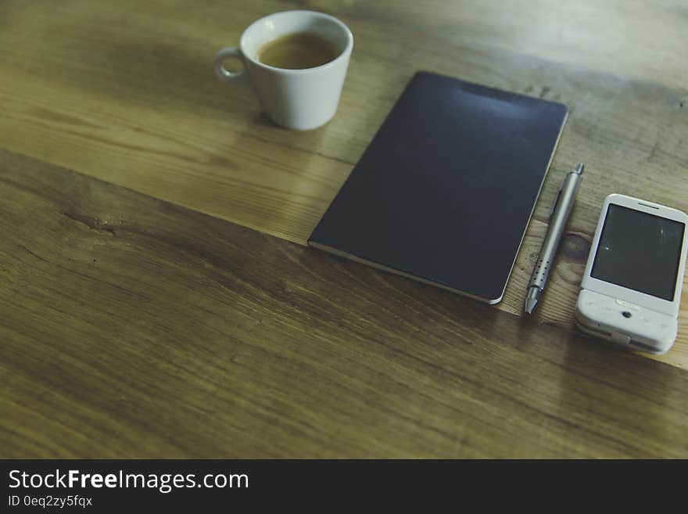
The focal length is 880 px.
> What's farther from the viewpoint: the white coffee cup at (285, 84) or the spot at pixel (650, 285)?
The white coffee cup at (285, 84)
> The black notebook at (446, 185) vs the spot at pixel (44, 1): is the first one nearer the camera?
Yes
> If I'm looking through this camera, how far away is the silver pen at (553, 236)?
54.1 cm
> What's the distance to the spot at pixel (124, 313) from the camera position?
52.5 cm
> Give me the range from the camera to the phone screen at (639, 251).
51.5 cm
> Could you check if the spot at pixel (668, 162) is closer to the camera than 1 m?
Yes
